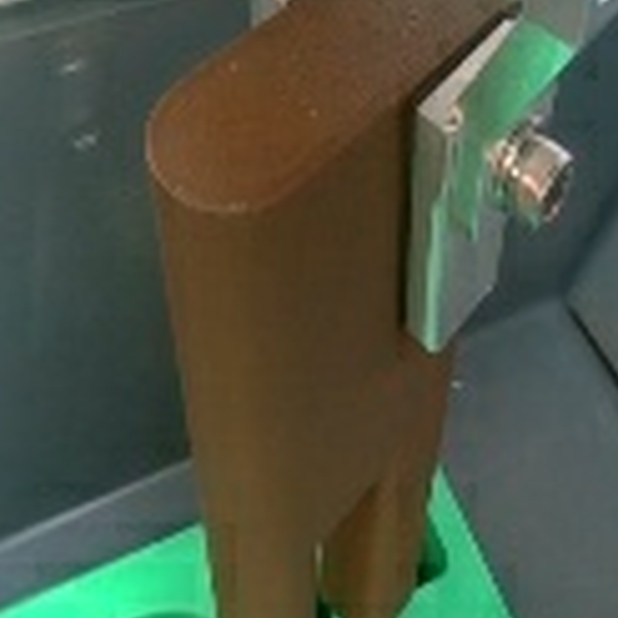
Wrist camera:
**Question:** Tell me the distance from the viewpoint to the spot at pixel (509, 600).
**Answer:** 308 mm

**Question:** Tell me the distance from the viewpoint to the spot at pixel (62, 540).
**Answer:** 319 mm

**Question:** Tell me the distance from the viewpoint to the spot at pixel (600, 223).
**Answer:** 388 mm

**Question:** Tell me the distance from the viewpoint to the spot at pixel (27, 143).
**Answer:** 269 mm

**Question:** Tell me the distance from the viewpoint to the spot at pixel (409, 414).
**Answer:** 163 mm

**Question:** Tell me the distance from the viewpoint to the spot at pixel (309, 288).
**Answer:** 117 mm

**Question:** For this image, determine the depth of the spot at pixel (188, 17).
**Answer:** 275 mm

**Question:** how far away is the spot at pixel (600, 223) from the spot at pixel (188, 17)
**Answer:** 222 mm

